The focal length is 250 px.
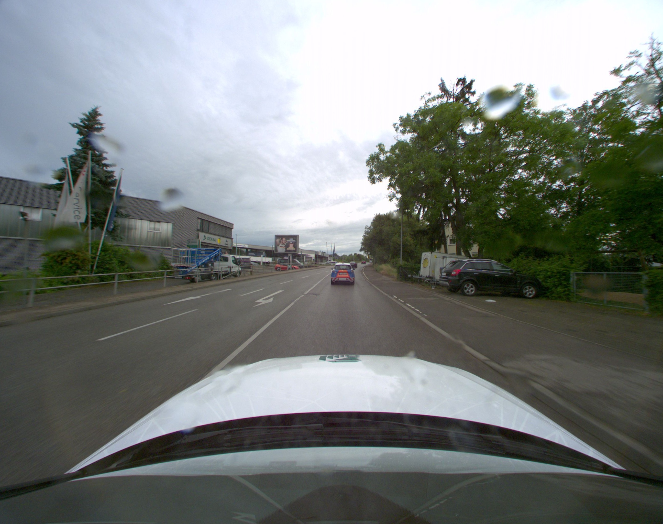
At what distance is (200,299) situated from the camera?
9824 mm

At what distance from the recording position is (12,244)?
18.2 meters

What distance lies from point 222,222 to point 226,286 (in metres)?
19.9

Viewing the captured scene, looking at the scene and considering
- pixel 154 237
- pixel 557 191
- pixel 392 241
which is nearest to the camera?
pixel 557 191

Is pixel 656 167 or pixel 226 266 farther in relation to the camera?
pixel 226 266

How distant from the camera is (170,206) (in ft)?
78.4

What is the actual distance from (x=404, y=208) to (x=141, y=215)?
963 inches

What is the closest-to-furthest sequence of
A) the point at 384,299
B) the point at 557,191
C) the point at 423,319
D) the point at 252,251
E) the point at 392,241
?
the point at 423,319 → the point at 384,299 → the point at 557,191 → the point at 392,241 → the point at 252,251

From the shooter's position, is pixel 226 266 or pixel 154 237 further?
pixel 154 237

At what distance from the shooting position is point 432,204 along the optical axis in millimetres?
20523

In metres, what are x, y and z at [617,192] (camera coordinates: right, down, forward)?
(11.43, -2.72, 10.06)

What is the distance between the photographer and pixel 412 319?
6.56 metres

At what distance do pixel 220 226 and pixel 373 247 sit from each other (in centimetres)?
2545

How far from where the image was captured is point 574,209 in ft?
60.4

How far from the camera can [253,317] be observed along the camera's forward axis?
676 centimetres

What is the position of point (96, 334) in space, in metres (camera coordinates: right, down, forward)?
(-4.99, 1.51, 5.16)

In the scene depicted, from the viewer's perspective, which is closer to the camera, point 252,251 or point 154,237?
point 154,237

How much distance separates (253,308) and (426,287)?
997 centimetres

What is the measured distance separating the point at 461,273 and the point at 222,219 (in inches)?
1150

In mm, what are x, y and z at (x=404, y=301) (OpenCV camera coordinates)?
(2663, 1561, 9655)

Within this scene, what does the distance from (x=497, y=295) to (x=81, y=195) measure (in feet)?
75.5

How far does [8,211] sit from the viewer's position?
18.2m

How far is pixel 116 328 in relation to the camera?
5616 millimetres
